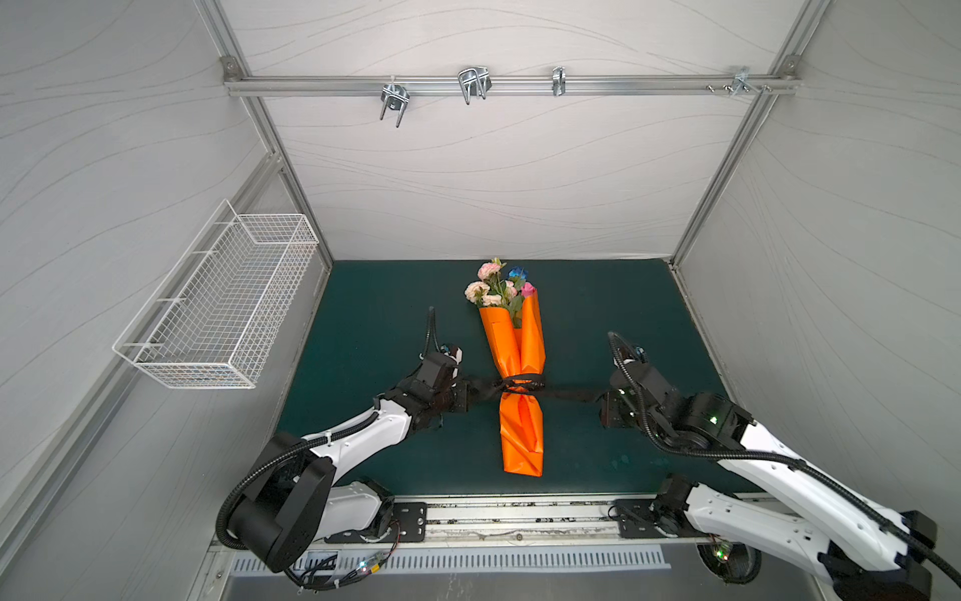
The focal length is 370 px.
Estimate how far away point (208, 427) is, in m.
0.723
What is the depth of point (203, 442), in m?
0.709
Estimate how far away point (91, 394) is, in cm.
51.0
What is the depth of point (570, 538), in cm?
74.0
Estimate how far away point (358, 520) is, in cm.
60.2
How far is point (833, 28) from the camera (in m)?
0.721
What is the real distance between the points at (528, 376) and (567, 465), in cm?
21.3
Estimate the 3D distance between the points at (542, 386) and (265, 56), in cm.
98.2
